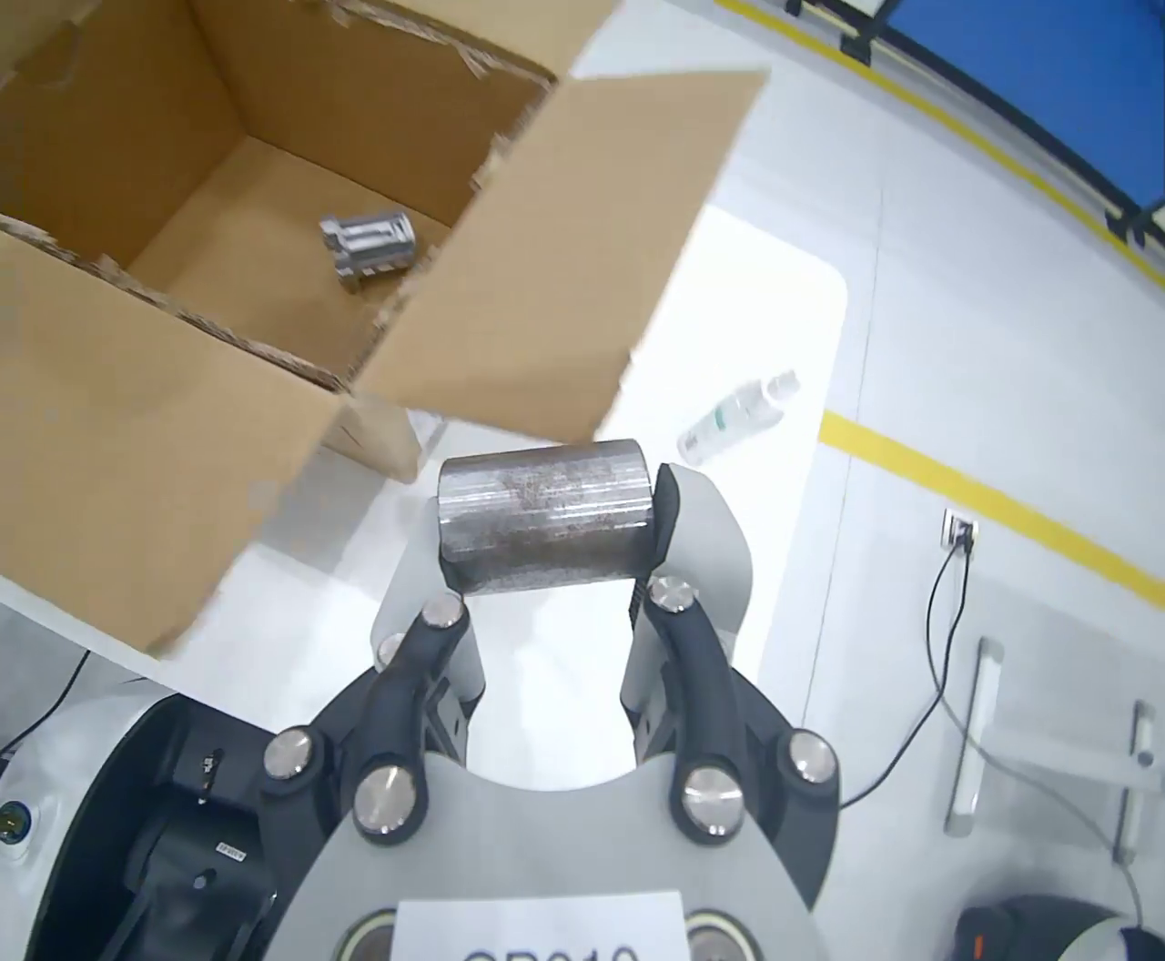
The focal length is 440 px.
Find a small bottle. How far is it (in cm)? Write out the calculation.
Pixel: (739, 415)
Opposite edges: (728, 396), (750, 437)
Size in the image = √((750 - 728)² + (437 - 396)²) = 47 px
Actual size ≈ 3.3 cm
Depth = focal length · actual size / size in the image = 440 · 3.3 / 47 = 30.9 cm
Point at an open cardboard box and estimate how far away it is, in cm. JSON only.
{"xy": [136, 426], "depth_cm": 17.1}
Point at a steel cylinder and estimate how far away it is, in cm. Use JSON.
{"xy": [544, 501], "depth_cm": 10.8}
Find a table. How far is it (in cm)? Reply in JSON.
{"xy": [792, 298], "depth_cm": 45.0}
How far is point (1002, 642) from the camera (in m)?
1.08
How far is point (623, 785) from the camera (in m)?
0.06
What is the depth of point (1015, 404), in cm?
127.7
